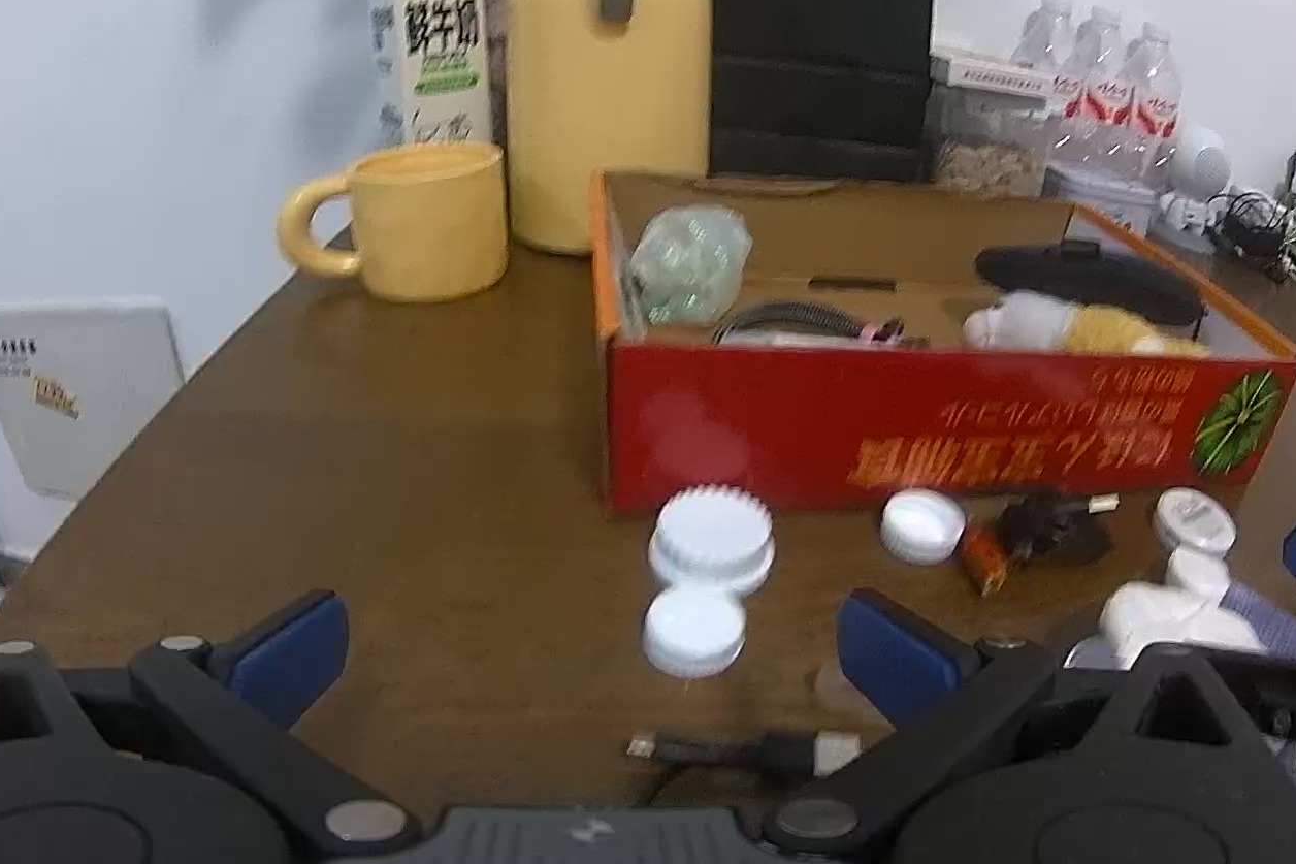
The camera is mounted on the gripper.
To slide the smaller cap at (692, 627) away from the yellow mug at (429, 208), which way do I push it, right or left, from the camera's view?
Right
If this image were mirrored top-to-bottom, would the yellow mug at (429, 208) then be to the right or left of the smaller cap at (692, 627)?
Left
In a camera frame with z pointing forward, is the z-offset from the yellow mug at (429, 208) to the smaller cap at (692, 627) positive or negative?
Negative
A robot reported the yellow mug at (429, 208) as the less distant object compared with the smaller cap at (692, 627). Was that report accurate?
No
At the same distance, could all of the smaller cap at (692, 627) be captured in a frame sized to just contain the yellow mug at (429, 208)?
Yes
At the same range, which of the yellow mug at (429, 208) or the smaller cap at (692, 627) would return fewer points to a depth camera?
The smaller cap
